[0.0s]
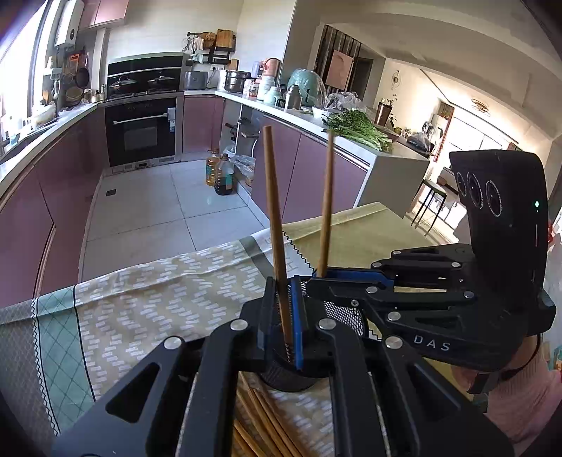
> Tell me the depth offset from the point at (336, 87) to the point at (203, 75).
Around -1.38 meters, I think.
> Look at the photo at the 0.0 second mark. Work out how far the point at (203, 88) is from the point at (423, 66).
About 4.00 meters.
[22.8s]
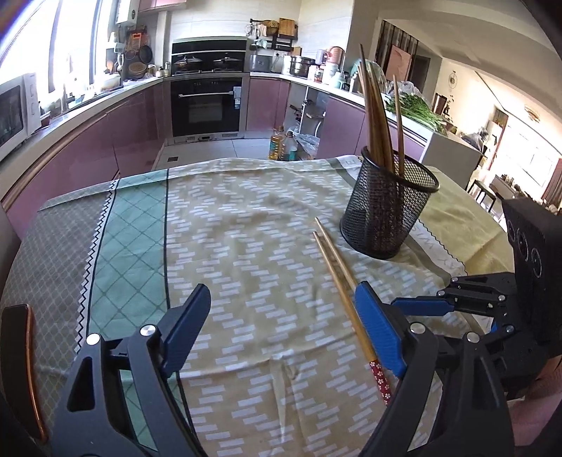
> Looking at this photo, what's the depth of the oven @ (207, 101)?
I'd say 1.90 meters.
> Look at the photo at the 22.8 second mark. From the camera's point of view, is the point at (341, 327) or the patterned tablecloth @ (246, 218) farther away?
The more distant is the patterned tablecloth @ (246, 218).
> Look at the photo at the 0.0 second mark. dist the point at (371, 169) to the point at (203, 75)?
2.08 meters or so.
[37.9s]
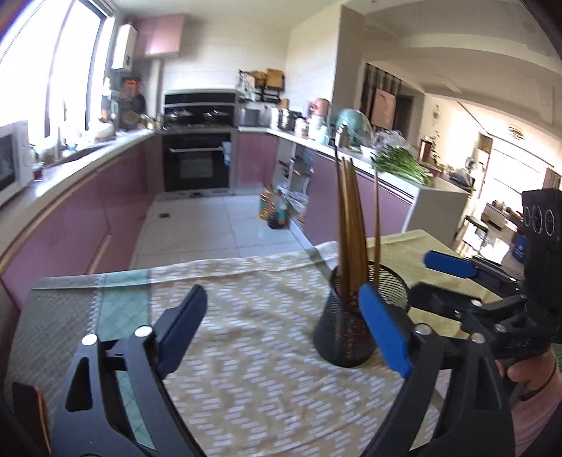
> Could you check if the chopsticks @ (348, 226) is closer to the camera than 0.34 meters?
yes
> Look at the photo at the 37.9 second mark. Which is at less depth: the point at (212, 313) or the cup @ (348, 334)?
The nearer one is the cup @ (348, 334).
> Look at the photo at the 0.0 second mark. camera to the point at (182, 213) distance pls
That's 1.50 meters.
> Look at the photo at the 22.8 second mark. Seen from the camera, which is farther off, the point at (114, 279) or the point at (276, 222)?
The point at (276, 222).
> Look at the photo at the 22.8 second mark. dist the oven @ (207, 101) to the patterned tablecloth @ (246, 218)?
I'd say 2.23 meters.
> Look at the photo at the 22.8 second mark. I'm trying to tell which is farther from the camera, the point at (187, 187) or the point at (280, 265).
That would be the point at (187, 187).
